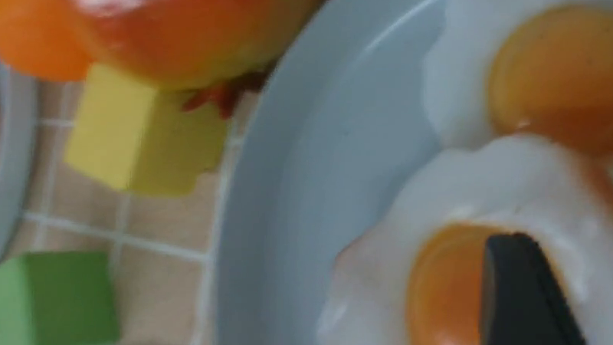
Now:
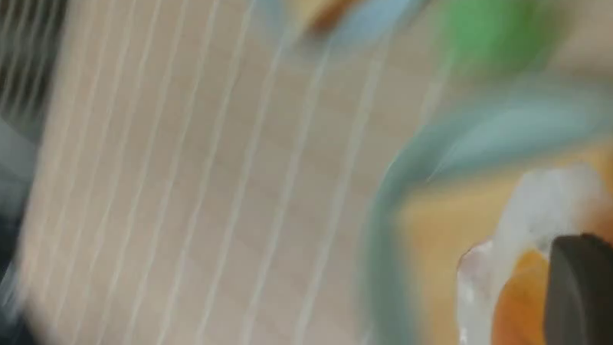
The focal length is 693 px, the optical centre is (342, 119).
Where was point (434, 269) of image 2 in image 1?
out of view
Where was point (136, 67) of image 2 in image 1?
out of view
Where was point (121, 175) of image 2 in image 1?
out of view
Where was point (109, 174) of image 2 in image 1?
out of view
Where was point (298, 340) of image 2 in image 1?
out of view
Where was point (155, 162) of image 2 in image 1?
out of view
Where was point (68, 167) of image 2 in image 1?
out of view
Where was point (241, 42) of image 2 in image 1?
out of view
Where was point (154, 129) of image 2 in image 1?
out of view
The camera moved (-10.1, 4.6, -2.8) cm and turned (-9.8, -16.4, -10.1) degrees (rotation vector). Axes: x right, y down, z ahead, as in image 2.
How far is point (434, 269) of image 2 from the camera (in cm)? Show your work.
Match in image 1: out of view, so can't triangulate
Estimated depth ≈ 30.9 cm
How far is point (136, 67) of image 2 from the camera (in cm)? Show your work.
Match in image 1: out of view, so can't triangulate
Estimated depth ≈ 62.7 cm
